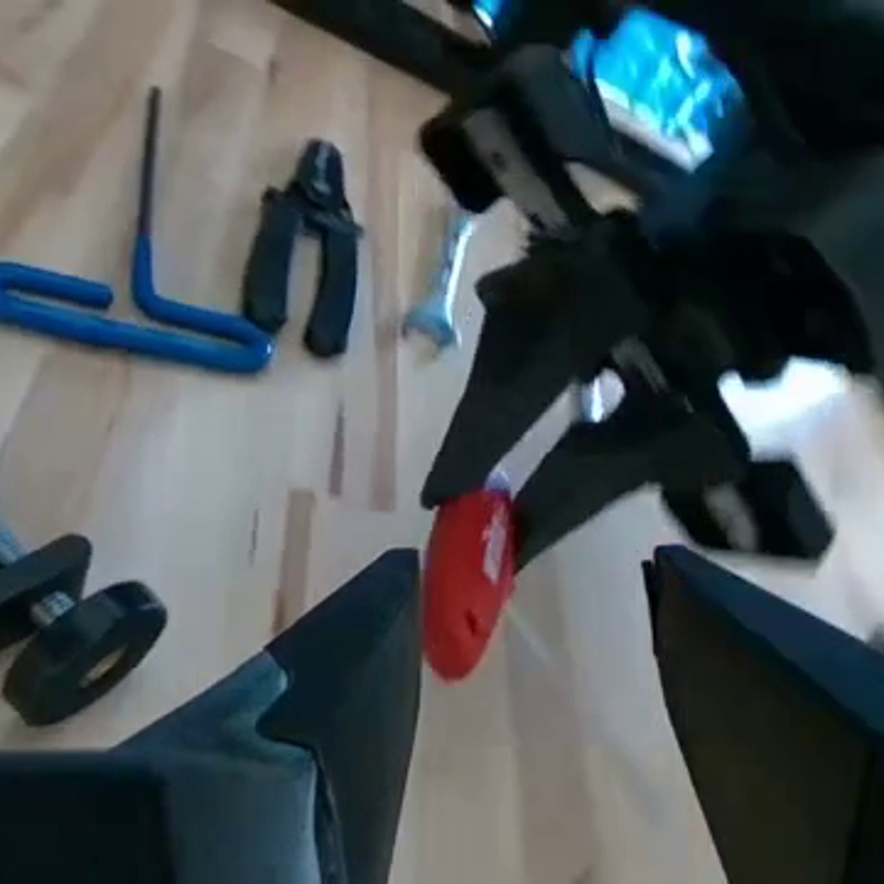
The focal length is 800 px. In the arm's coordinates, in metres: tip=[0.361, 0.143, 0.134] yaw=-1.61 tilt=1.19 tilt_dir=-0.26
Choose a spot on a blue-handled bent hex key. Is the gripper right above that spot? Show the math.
Blue-handled bent hex key: at (114, 327)
Where the gripper would land: (226, 867)
Offset right in the picture ≈ -0.080 m
Offset up in the picture ≈ 0.162 m
Picture right, in the arm's axes = (cos(yaw), sin(yaw)) = (cos(-1.61), sin(-1.61)) = (-0.039, -0.999)
Picture up, in the arm's axes = (-sin(yaw), cos(yaw)) = (0.999, -0.039)
Move = offset right × picture right + offset up × picture up = -0.080 × (-0.039, -0.999) + 0.162 × (0.999, -0.039) = (0.165, 0.074) m
Target = tip + move = (0.361, 0.143) + (0.165, 0.074) = (0.526, 0.217) m
Distance to move = √(0.165² + 0.074²) = 0.181 m
Lined up (within 0.02 m)? 0.181 ≥ 0.02, so no
